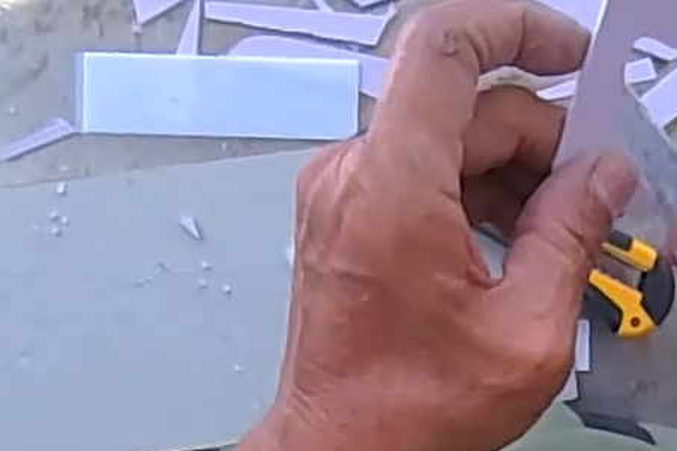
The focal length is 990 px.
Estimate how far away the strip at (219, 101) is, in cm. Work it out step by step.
Edges: (77, 92), (358, 102)
Real size ≈ 13.7 cm
Apparent size = √((358 − 77)² + (102 − 92)²) = 281 px
Depth = focal length × real size ÷ apparent size = 990 × 13.7 ÷ 281 = 48.3 cm
